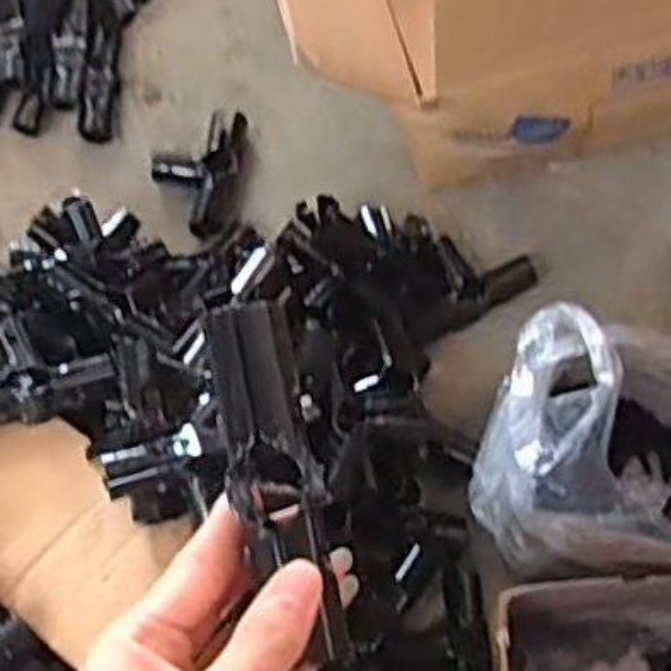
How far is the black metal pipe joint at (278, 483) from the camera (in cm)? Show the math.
Edge pixels: (225, 305), (325, 666)
True size ≈ 13.4 cm
Apparent size = sqrt((325 - 225)^2 + (666 - 305)^2) = 375 px
Focal length ≈ 1030 px
Distance from the camera = focal length * true size / apparent size = 1030 * 13.4 / 375 = 36.8 cm
